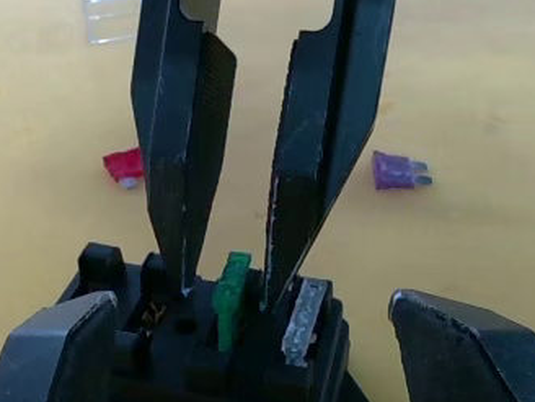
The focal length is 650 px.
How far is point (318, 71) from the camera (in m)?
0.115
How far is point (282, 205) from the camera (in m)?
0.120
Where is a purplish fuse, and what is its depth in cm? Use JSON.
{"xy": [400, 170], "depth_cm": 22.1}
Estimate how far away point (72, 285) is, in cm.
14.1
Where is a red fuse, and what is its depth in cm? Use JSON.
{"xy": [123, 164], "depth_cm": 23.0}
